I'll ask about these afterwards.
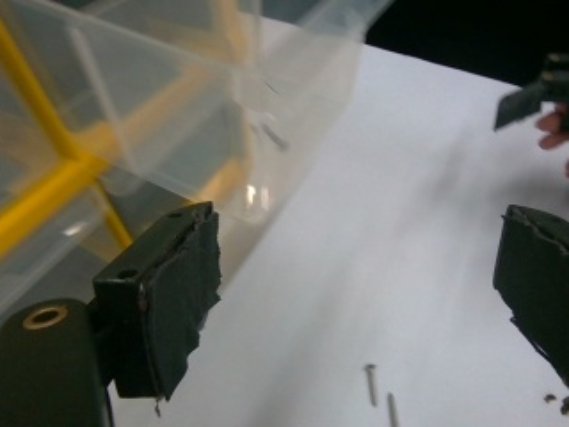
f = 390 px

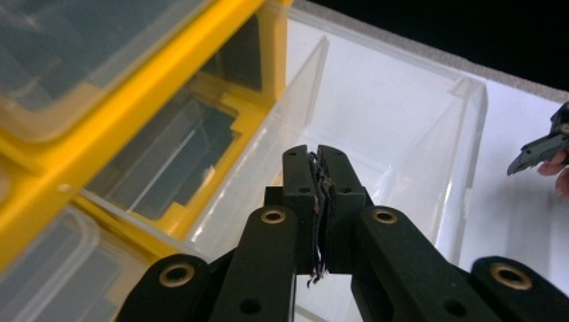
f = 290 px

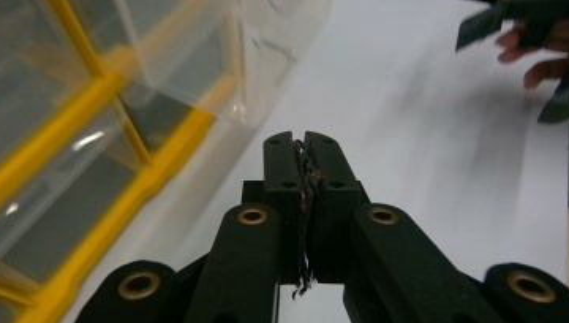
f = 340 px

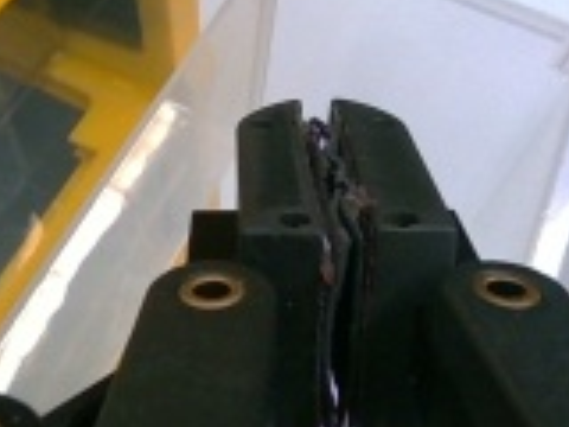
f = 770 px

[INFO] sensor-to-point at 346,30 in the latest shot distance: 17.5 cm
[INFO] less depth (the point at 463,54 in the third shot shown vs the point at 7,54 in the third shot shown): The point at 7,54 in the third shot shown
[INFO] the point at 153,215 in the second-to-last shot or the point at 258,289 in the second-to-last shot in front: The point at 258,289 in the second-to-last shot
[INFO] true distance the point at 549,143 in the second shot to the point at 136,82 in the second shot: 27.6 cm
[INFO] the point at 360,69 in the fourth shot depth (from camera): 18.4 cm
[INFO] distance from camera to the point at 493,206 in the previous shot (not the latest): 29.4 cm
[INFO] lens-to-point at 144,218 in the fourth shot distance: 15.4 cm
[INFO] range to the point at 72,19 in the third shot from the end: 7.3 cm
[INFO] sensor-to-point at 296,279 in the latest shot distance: 8.1 cm
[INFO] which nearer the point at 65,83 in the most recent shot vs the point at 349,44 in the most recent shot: The point at 349,44 in the most recent shot
